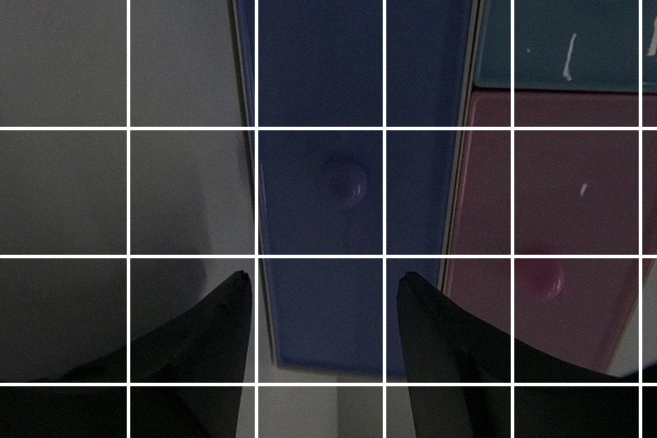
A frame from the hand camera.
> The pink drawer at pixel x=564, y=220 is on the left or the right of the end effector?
Right.
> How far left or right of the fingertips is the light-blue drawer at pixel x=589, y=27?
Right by 8.3 cm.
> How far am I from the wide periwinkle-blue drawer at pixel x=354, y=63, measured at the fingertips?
7.6 cm.
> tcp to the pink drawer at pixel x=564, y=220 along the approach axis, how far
3.4 cm.
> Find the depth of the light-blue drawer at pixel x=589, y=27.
14.6 cm.
